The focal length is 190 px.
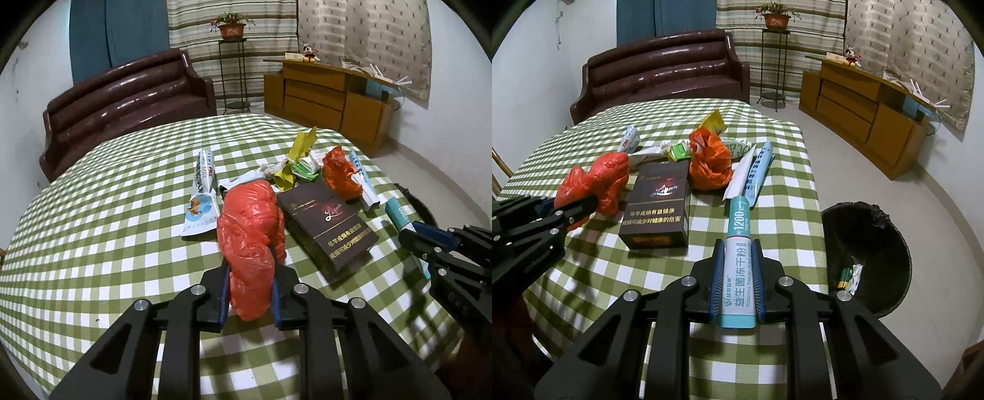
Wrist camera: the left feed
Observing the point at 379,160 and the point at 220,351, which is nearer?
the point at 220,351

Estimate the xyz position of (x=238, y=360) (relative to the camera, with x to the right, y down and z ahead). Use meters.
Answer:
(-0.007, 0.107, 0.099)

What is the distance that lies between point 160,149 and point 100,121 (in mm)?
1771

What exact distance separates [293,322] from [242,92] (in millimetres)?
2259

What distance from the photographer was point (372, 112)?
1.009m

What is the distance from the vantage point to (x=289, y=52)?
5.322 feet

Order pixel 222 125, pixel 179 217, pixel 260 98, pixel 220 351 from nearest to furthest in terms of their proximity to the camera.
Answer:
1. pixel 220 351
2. pixel 179 217
3. pixel 222 125
4. pixel 260 98

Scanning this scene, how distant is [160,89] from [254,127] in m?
1.939

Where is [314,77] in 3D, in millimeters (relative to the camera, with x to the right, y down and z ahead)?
(538, -1051, 1203)

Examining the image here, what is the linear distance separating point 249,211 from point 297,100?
5.868ft

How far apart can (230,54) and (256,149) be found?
2.031 m

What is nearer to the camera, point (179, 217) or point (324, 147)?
point (179, 217)

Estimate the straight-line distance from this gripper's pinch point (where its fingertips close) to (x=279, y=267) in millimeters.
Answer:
42

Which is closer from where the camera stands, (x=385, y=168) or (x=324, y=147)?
(x=324, y=147)

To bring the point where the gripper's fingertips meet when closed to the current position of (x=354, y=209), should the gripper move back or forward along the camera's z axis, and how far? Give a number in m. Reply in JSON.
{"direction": "forward", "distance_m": 0.032}

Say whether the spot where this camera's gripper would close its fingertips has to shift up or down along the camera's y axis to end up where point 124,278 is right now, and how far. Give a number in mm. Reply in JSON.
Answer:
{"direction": "down", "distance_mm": 36}

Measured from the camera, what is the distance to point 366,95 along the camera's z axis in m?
1.045

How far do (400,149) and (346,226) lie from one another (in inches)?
75.34

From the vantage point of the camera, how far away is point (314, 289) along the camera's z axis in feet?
0.241

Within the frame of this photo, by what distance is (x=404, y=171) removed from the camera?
44.64 inches

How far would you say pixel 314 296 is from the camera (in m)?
0.069

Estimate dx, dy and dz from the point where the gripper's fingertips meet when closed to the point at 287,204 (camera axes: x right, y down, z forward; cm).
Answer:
(2.8, -3.6, 0.2)

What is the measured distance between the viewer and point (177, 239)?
181 mm

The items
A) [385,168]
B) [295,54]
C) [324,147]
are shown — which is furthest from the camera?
[295,54]

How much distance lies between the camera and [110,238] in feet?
0.592

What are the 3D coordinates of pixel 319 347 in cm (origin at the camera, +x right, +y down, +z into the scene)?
(2.3, 4.5, 4.5)

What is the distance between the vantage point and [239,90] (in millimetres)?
1844
